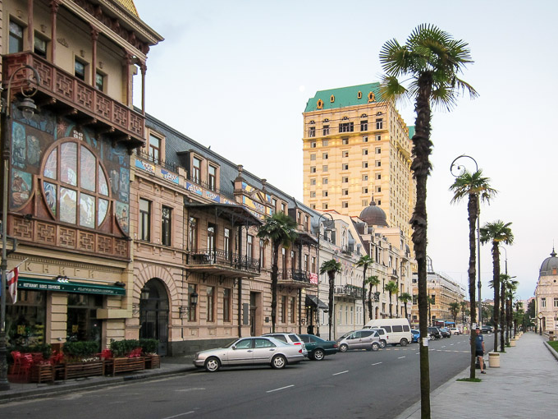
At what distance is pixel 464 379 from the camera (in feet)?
77.5

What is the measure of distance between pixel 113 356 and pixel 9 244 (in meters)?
5.91

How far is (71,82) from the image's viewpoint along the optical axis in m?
26.4

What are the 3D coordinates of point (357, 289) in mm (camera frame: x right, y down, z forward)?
(8677, 8857, 74394)

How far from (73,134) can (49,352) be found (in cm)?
891

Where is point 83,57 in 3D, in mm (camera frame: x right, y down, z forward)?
(-8326, -6478, 28857)

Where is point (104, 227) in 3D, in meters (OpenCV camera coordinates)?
(-7.52, 0.76, 29.21)

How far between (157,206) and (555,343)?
49541 millimetres

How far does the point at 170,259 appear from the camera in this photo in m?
35.9

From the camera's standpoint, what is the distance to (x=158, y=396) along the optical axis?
63.5 feet

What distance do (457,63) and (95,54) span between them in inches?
710

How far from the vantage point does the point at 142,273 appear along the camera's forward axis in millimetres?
32962

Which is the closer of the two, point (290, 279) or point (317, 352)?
point (317, 352)

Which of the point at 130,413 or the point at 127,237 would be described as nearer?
the point at 130,413

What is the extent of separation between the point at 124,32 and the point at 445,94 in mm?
19764

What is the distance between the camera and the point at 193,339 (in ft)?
124

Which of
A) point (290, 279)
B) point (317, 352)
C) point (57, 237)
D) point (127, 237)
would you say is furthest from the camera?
point (290, 279)

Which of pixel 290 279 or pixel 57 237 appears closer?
pixel 57 237

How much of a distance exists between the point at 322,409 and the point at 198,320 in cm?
2331

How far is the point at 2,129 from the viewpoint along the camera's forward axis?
23648mm

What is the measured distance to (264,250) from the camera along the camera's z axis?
49221 mm

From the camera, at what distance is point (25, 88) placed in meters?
23.5

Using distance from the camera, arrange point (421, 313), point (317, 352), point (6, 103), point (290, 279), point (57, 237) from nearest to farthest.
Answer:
1. point (421, 313)
2. point (6, 103)
3. point (57, 237)
4. point (317, 352)
5. point (290, 279)
